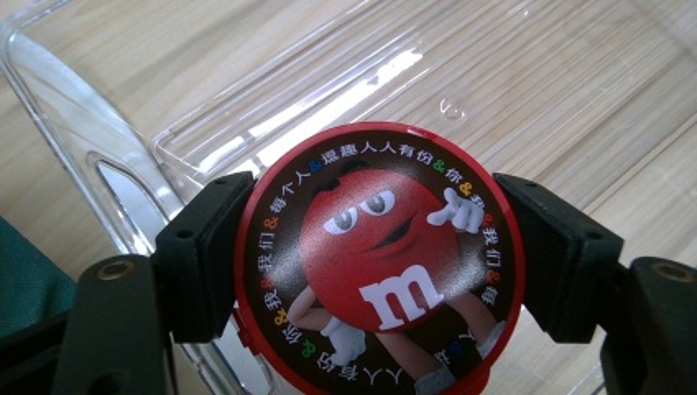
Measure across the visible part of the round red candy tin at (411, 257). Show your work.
Physical size ≈ 6.6 cm
Opposite edges: (235, 257), (521, 257)
Size in pixels = 521 − 235 = 286 px
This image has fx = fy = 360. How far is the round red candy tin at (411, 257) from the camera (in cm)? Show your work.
Distance from the camera = focal length × physical size / size in pixels = 360 × 6.6 / 286 = 8.3 cm
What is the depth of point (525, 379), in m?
0.148
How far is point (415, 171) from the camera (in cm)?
8.5
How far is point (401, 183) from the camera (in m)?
0.084
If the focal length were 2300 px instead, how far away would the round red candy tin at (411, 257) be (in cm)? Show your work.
Distance from the camera = focal length × physical size / size in pixels = 2300 × 6.6 / 286 = 53.1 cm
